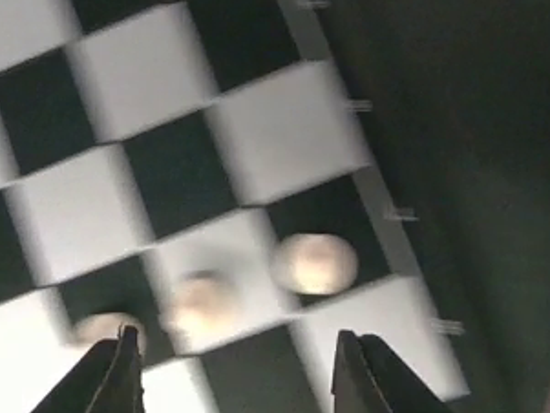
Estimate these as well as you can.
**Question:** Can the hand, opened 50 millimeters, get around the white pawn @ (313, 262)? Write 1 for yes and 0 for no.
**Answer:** 1

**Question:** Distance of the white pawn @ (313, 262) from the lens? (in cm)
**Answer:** 18.8 centimeters.

